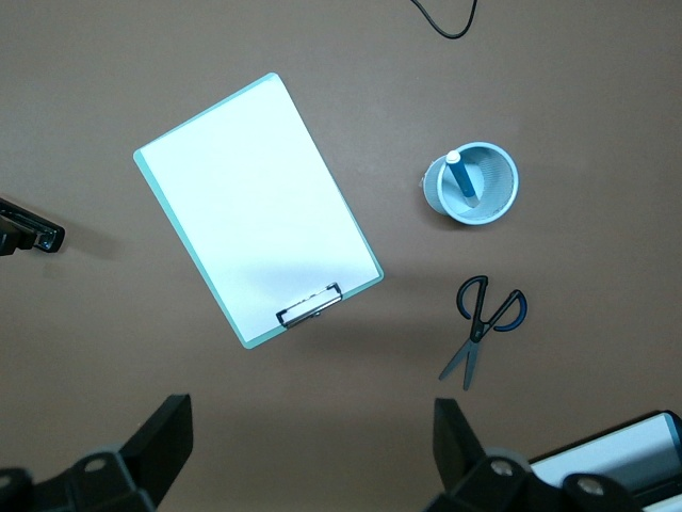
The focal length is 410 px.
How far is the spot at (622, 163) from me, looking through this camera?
53.9 cm
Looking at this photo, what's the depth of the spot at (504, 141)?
53.8 cm
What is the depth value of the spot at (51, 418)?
60.1 cm
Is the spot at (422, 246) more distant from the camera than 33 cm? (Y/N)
Y
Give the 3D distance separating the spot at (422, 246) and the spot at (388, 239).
4.7 cm
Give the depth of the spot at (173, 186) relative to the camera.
55.3 cm
